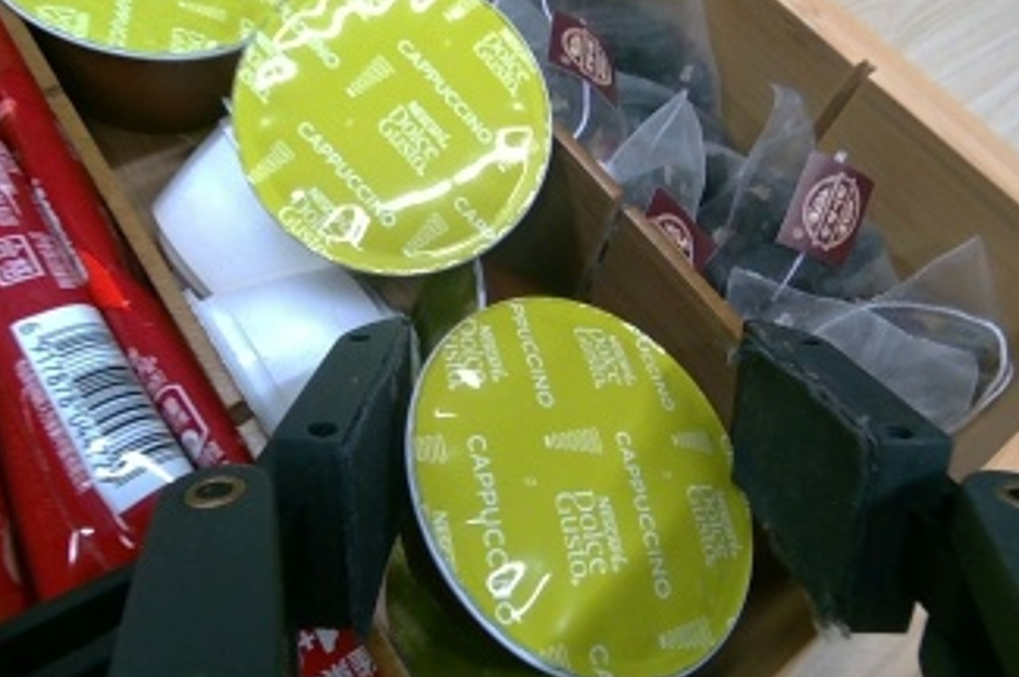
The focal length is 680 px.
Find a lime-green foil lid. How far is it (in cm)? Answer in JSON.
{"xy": [133, 7], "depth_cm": 12.9}
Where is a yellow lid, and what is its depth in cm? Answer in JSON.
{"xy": [390, 108], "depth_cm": 11.4}
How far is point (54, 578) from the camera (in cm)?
8.7
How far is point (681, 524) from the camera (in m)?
0.089
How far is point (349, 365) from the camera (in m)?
0.086
